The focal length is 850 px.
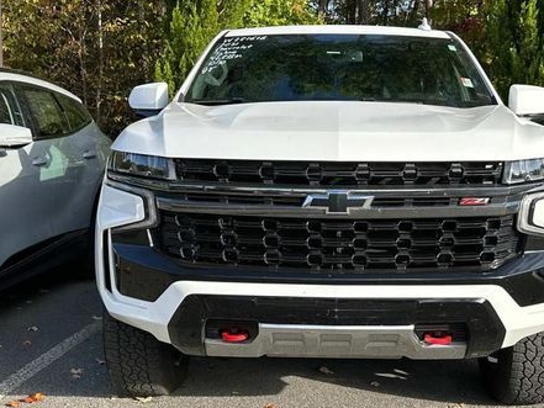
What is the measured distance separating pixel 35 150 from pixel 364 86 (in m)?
2.55

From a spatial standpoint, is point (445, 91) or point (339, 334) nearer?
point (339, 334)

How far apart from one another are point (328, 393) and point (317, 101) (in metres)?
1.55

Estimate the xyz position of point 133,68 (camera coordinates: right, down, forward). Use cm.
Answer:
(-239, -235, 1504)

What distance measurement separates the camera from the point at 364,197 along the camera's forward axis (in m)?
3.52

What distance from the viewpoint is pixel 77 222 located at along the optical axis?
262 inches

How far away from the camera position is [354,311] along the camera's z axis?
11.5ft

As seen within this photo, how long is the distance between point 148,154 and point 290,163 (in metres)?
0.64

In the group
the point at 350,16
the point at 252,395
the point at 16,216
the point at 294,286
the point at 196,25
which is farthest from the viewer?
the point at 350,16

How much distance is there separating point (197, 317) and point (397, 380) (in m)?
1.54

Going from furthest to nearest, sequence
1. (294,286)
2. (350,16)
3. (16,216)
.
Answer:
1. (350,16)
2. (16,216)
3. (294,286)

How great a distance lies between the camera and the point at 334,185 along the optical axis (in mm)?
3552

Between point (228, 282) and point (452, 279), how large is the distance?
36.5 inches

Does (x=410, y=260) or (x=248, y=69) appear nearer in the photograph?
(x=410, y=260)

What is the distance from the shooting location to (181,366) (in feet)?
14.6

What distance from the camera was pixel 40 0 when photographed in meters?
14.0

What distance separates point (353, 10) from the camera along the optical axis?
20111 millimetres

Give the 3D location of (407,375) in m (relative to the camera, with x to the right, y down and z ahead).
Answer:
(0.76, 0.96, 4.72)

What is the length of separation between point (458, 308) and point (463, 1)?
42.0ft

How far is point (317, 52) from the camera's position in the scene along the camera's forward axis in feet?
17.0

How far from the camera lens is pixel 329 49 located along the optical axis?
5.18 metres

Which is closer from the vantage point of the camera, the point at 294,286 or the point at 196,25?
the point at 294,286

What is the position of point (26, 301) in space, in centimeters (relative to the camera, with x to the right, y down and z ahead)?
(-184, 73, 647)
